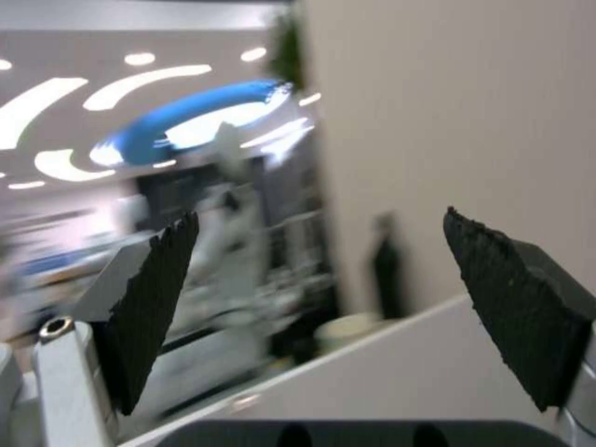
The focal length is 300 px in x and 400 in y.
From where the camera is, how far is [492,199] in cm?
92.3

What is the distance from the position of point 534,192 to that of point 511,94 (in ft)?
0.70

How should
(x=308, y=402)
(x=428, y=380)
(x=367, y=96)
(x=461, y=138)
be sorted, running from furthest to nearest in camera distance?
(x=367, y=96)
(x=461, y=138)
(x=428, y=380)
(x=308, y=402)

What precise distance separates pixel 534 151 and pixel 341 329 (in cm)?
92.8

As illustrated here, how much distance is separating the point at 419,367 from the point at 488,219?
0.41m

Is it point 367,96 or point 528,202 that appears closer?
point 528,202

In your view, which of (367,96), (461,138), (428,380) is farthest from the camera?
(367,96)

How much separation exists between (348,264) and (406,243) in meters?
0.50

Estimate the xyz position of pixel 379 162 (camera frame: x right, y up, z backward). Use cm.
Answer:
(36.4, 20.8, -137.4)

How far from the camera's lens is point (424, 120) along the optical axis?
1.11 m

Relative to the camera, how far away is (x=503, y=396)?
89.9 centimetres

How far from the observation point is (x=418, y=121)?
1135 mm

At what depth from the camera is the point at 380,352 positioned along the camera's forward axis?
74.6 centimetres

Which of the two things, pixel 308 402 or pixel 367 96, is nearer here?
pixel 308 402

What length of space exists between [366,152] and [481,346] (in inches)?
31.50

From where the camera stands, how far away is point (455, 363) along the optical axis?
0.84 metres

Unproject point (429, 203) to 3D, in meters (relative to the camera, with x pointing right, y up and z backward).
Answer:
(0.498, 0.056, -1.146)

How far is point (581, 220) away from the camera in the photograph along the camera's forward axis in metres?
0.73

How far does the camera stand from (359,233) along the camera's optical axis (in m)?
1.61

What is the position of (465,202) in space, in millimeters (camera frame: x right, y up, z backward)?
(549, 53, -990)

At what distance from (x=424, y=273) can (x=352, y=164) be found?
0.56 meters

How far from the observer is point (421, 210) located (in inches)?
46.80

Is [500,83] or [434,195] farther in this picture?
[434,195]
